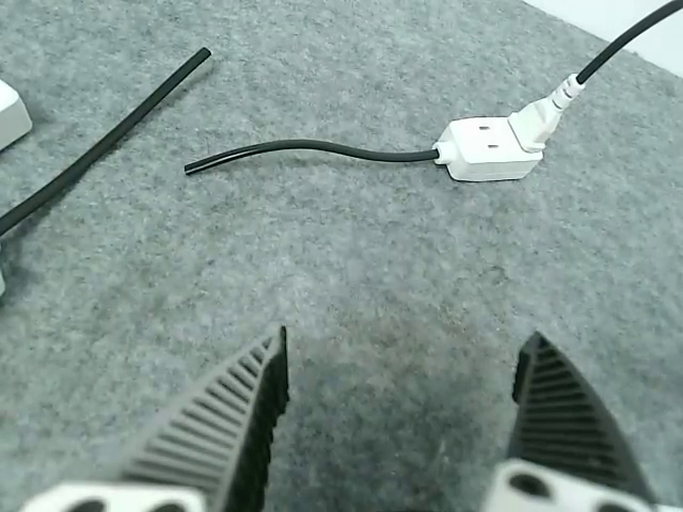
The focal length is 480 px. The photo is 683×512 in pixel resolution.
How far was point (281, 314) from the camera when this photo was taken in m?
0.19

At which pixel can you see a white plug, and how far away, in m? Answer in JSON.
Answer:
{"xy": [539, 118], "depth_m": 0.240}

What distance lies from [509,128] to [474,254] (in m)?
0.07

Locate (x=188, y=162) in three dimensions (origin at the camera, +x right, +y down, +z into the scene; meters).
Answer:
(-0.066, -0.041, 0.210)

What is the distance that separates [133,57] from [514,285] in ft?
0.70

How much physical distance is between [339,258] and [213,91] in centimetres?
10.6

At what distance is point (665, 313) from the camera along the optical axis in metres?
0.25

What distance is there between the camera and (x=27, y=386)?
0.15 meters

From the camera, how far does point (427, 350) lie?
0.650ft

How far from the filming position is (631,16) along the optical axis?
0.37m

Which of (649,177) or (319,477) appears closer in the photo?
(319,477)

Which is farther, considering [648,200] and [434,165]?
[648,200]

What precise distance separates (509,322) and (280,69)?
17.3 cm

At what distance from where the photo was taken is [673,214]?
11.49 inches

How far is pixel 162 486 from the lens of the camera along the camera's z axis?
0.247ft

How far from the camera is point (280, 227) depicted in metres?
0.21

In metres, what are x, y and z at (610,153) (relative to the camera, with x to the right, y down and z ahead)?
(0.173, -0.066, 0.306)

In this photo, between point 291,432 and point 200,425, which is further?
point 291,432
